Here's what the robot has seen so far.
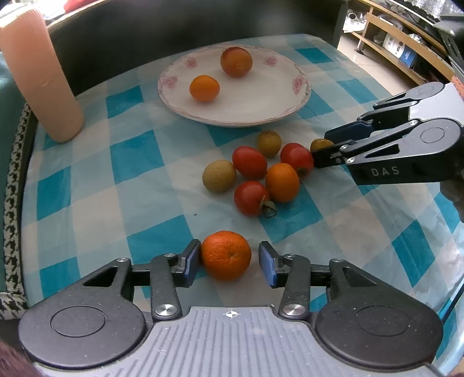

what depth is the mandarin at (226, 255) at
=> I'd say 0.136 m.
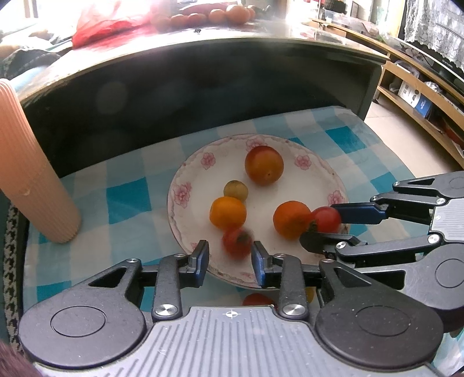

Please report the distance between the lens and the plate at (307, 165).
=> About 0.244 m from the camera.
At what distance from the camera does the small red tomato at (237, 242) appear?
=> Depth: 0.174 m.
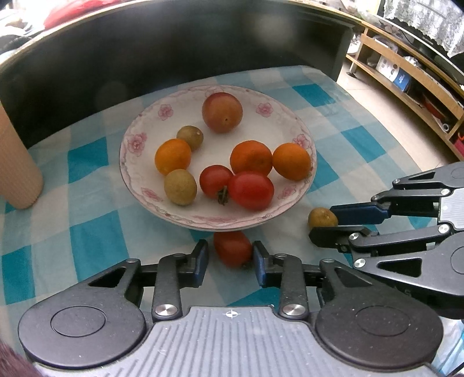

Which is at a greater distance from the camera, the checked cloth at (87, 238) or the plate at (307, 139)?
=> The plate, I'd say.
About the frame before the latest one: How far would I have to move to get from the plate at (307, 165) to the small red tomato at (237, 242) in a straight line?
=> I get 0.133 m.
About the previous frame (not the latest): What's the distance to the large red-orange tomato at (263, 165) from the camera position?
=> Approximately 0.221 m.
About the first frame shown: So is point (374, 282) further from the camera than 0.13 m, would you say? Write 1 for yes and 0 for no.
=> 0
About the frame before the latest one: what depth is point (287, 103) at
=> About 0.313 m.
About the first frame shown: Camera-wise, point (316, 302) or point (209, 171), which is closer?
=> Pretty sure it's point (316, 302).
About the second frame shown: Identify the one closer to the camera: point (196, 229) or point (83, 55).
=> Point (196, 229) is nearer the lens.
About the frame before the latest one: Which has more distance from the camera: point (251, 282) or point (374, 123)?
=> Point (374, 123) is farther.
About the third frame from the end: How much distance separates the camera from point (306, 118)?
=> Depth: 0.238 m.
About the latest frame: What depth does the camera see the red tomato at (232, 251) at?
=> 0.144 m.
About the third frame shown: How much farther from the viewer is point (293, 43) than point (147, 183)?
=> by 0.112 m
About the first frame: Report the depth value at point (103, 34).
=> Approximately 0.206 m.
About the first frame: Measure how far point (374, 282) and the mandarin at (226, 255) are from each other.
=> Roughly 0.091 m.
